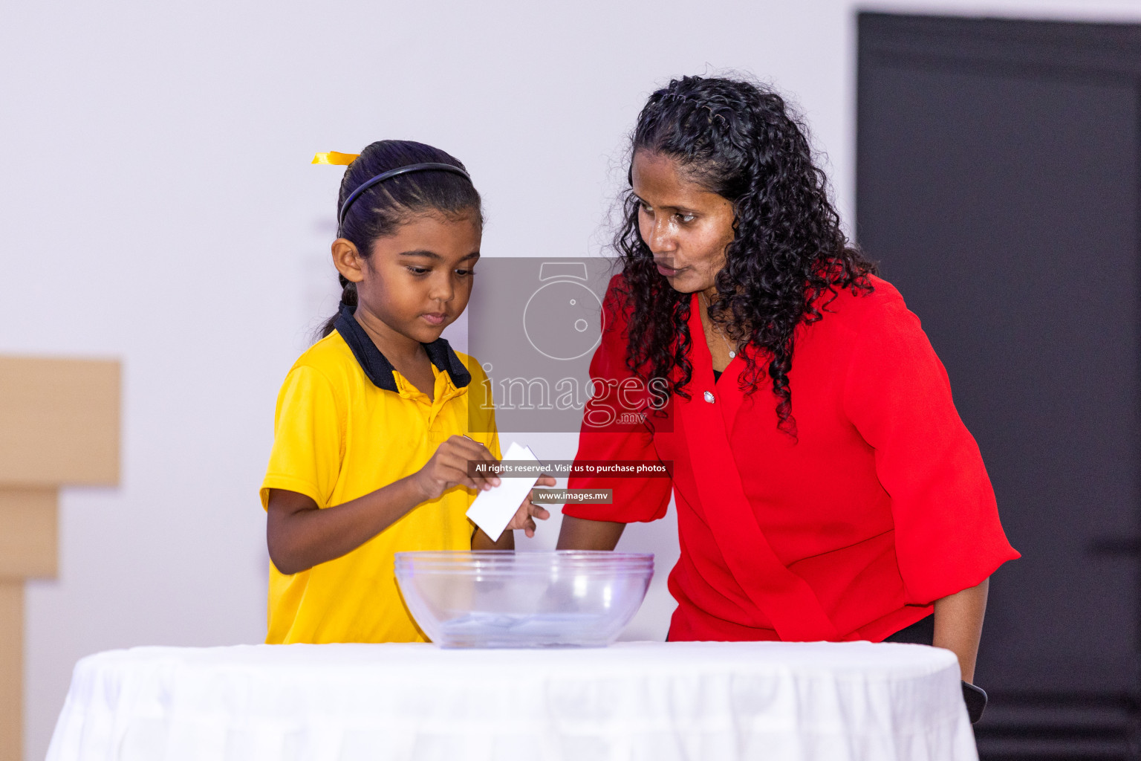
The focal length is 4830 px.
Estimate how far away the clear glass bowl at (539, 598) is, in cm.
517.0
